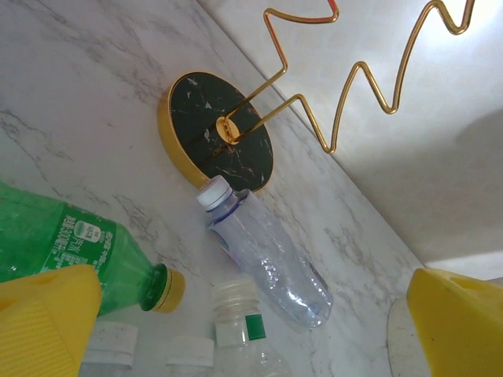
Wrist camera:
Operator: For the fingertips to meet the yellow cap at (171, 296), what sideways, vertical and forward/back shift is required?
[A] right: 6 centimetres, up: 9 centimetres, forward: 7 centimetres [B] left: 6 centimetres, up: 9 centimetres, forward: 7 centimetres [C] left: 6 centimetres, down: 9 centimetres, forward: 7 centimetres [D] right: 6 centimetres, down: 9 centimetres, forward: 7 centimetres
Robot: [C]
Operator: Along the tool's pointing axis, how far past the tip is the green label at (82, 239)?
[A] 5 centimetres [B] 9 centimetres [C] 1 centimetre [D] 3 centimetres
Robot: [A]
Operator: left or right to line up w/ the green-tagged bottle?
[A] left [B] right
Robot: [A]
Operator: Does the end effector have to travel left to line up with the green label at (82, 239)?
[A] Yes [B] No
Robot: [A]
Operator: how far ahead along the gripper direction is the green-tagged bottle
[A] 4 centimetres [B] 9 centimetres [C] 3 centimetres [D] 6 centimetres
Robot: [A]
